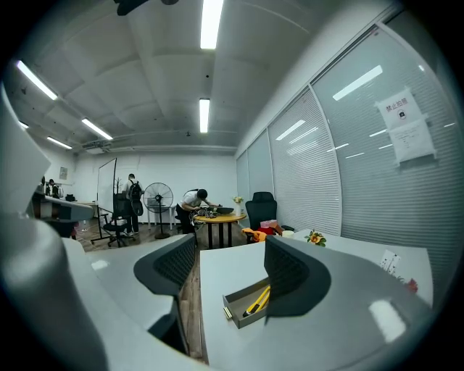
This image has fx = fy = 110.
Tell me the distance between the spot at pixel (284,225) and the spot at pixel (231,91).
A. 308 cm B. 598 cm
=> A. 308 cm
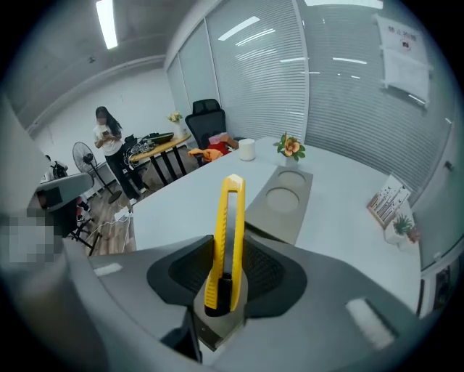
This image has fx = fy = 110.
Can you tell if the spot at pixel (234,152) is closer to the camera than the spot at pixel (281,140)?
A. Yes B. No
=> B. No
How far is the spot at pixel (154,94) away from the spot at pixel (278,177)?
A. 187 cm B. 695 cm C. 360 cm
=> C. 360 cm
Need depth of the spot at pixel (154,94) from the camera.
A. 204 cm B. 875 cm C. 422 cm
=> A. 204 cm
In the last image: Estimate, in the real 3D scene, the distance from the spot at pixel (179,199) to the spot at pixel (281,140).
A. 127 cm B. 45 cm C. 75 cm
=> B. 45 cm
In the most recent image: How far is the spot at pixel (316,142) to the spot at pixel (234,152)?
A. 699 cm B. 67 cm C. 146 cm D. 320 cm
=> B. 67 cm
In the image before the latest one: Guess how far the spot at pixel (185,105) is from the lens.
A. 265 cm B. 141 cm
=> A. 265 cm
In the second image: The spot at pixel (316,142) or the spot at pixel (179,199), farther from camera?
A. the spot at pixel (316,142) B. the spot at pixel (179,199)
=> A. the spot at pixel (316,142)
